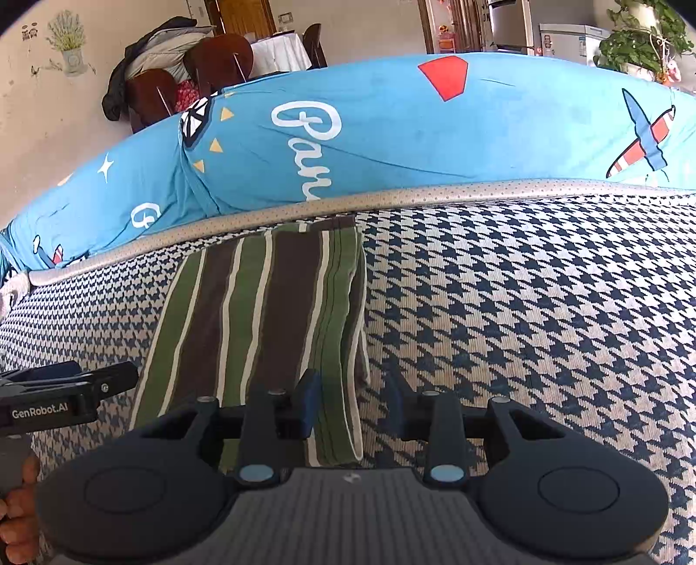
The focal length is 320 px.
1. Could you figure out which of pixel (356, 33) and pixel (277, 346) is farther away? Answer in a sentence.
Pixel (356, 33), it's more distant.
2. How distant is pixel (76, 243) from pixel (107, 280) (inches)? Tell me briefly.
Just about 8.0 in.
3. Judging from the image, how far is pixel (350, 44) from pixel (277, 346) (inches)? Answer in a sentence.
The distance is about 158.1 in.
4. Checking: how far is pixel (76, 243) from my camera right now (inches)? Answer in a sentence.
I'd estimate 18.5 in.
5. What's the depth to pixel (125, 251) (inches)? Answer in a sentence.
The depth is 17.1 in.
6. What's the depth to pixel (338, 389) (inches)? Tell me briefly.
6.9 in, roughly.
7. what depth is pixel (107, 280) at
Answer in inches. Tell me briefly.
Depth: 15.7 in.
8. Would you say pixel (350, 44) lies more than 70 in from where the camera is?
yes
